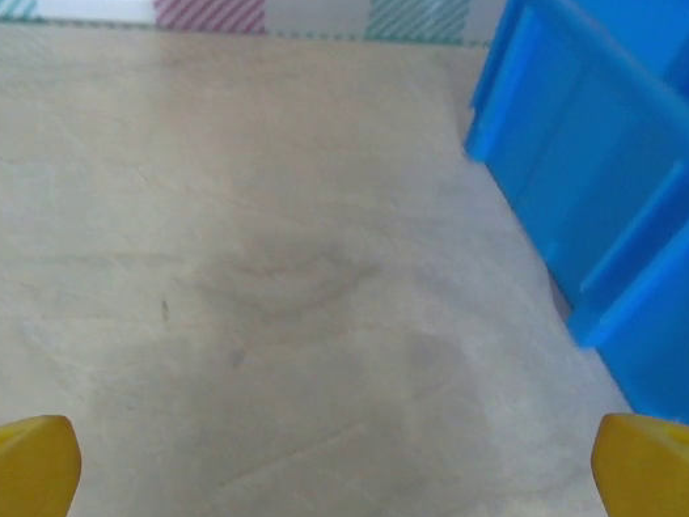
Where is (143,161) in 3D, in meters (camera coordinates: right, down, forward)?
(-0.116, -0.056, 0.291)

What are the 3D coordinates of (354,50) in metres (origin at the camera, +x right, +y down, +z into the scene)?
(0.008, -0.165, 0.403)

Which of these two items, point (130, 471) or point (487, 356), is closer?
point (130, 471)

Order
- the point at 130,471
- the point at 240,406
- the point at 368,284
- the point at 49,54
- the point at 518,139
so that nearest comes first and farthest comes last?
the point at 130,471, the point at 240,406, the point at 368,284, the point at 518,139, the point at 49,54

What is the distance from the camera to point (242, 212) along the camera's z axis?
0.907 ft

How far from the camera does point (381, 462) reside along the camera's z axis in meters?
0.20

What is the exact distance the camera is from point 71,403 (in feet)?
0.65

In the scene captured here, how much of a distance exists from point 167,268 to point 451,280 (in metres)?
0.14

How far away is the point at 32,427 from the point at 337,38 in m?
0.41

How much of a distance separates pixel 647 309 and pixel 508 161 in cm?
12.3

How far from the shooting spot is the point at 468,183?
1.040 feet

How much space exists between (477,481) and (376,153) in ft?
0.65

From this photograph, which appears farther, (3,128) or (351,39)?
(351,39)

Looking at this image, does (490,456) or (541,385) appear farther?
(541,385)

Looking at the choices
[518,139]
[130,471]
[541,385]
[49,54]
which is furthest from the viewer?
[49,54]

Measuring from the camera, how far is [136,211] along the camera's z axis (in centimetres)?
26.7

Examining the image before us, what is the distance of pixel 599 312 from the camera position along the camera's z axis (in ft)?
0.75

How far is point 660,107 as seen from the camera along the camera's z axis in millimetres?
188

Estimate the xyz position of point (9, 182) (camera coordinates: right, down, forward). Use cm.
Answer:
(-18.0, -4.1, 26.8)

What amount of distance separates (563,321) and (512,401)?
0.06m

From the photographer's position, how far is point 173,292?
0.24 meters

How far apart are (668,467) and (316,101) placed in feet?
1.04

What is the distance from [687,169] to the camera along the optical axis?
0.18 m
